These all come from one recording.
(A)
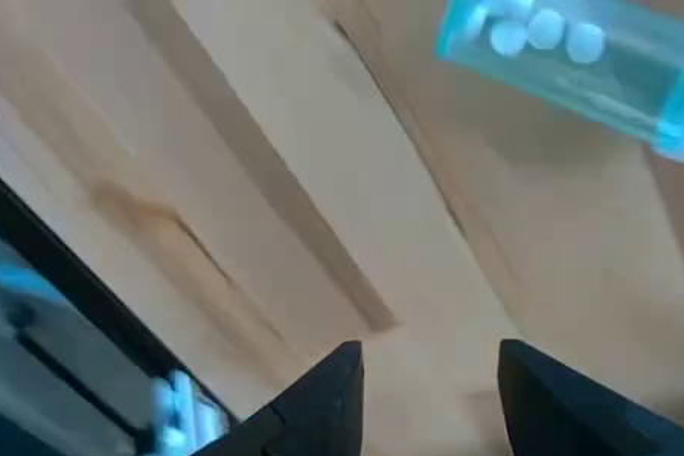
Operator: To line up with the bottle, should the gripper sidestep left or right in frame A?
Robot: right
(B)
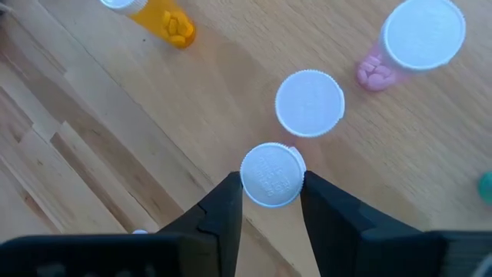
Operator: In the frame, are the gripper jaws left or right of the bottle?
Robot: right
